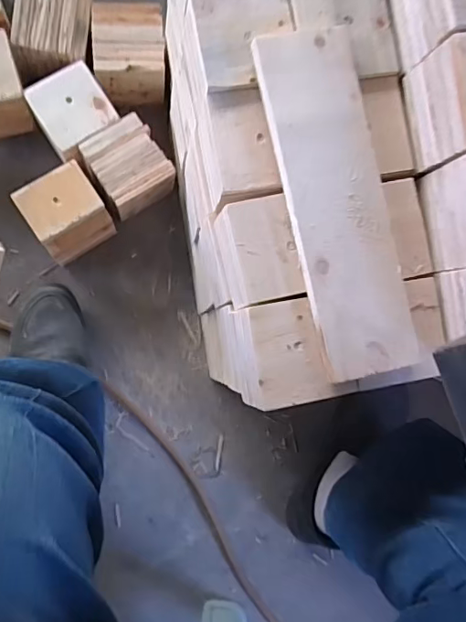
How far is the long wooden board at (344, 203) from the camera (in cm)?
45.6
